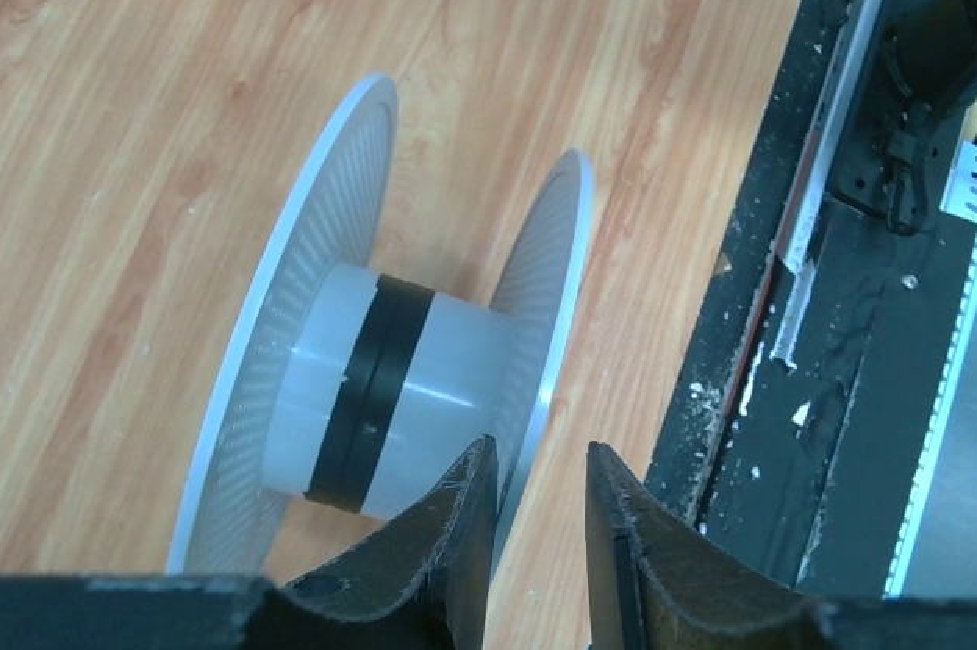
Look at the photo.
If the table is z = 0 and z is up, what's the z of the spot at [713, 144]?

It's 0 millimetres up.

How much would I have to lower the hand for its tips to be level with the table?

I'd estimate 193 millimetres.

